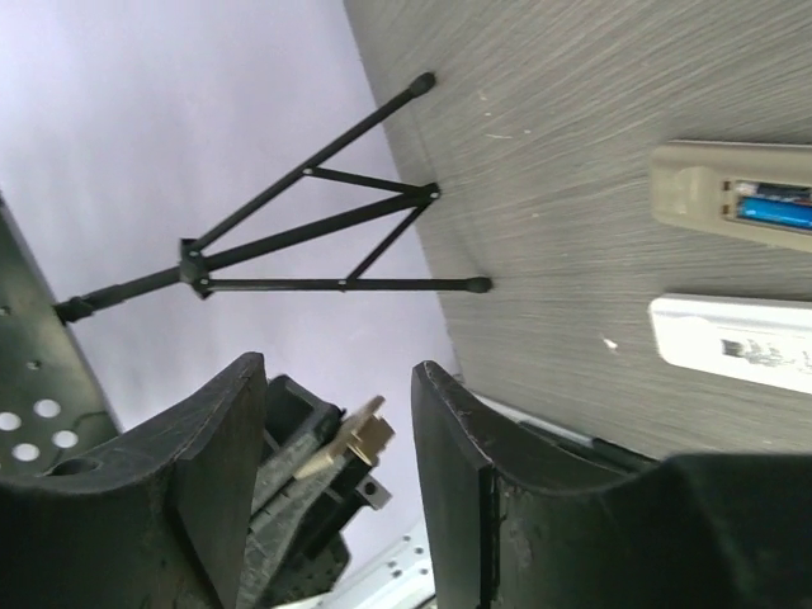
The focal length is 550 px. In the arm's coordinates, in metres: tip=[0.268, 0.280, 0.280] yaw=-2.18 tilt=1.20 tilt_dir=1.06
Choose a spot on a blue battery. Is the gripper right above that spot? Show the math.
Blue battery: pixel (774, 212)
Going straight down, the gripper lands: right of the image
Gap right in the image ≈ -0.033 m
Gap up in the image ≈ -0.062 m
Image right, in the arm's axes = (cos(yaw), sin(yaw)) = (cos(-2.18), sin(-2.18)) = (-0.572, -0.820)
Image up, in the arm's axes = (-sin(yaw), cos(yaw)) = (0.820, -0.572)
Move = gap right × image right + gap up × image up = -0.033 × (-0.572, -0.820) + (-0.062) × (0.820, -0.572) = (-0.032, 0.063) m
Target = tip + move = (0.268, 0.280) + (-0.032, 0.063) = (0.236, 0.343) m
Length of the move = √((-0.032)² + 0.063²) = 0.071 m
Lined up (within 0.02 m)? 0.071 ≥ 0.02, so no
